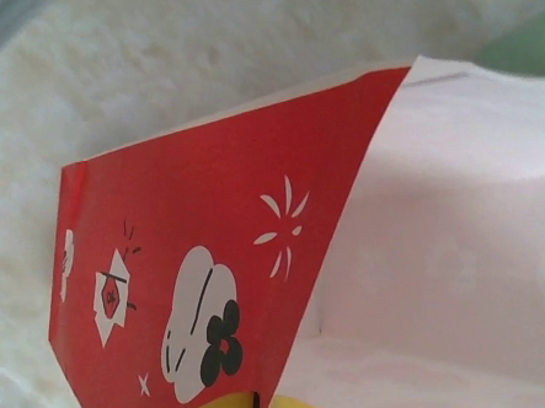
the spot at <35, 92> ↔ the bag seen at <203, 275> distance: 11.2 inches
farther one between the spot at <35, 92> and the bag seen at <203, 275>: the spot at <35, 92>
distance from the spot at <282, 183> to the spot at <21, 352>: 11.7 inches
depth of the spot at <266, 300>: 4.0 inches
